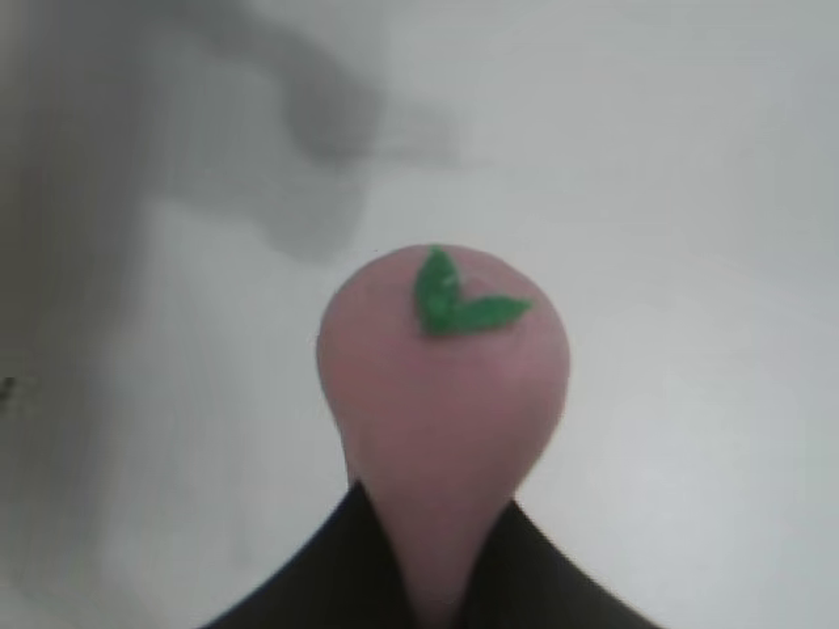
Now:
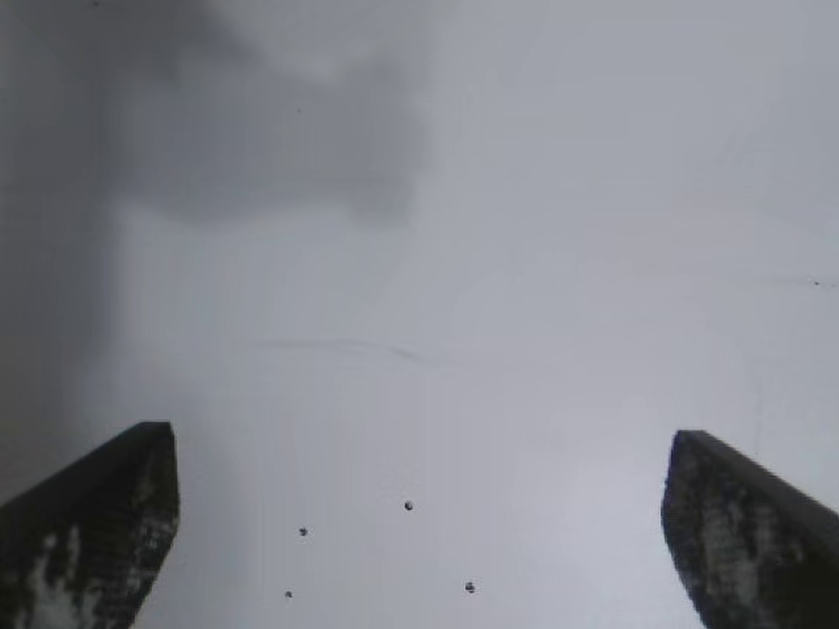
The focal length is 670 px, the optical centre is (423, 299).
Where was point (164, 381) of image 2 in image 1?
[254, 206]
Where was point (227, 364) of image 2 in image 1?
[316, 190]
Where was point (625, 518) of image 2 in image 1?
[713, 355]
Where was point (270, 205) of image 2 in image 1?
[363, 27]
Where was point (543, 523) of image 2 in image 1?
[627, 358]
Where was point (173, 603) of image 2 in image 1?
[259, 423]
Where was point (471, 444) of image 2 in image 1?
[557, 277]
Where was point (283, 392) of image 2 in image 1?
[371, 219]
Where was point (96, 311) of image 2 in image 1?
[189, 133]
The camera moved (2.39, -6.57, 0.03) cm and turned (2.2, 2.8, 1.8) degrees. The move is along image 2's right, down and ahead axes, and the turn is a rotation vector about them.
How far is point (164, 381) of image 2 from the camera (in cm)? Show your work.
Same point in image 1: (254, 206)
Lens distortion: small
With the camera's turn undone = (254, 206) rotated by (-2.2, -2.8, -1.8) degrees = (217, 237)
Disparity in y = 237 - 381 = -144 px
Pixels from centre = 237 - 299 = -62 px
Depth = (focal length * move down - pixels from centre * move ahead) / disparity = (670 * (-6.57) - (-62) * 0.03) / (-144) = (-4401.9 - (-1.86)) / (-144) = -4400.04 / (-144) = 30.6 cm
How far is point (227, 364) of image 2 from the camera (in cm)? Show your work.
Same point in image 1: (316, 190)
Lens distortion: small
With the camera's turn undone = (316, 190) rotated by (-2.2, -2.8, -1.8) degrees = (280, 219)
Disparity in y = 219 - 364 = -145 px
Pixels from centre = 219 - 299 = -80 px
Depth = (focal length * move down - pixels from centre * move ahead) / disparity = (670 * (-6.57) - (-80) * 0.03) / (-145) = (-4401.9 - (-2.4)) / (-145) = -4399.5 / (-145) = 30.3 cm
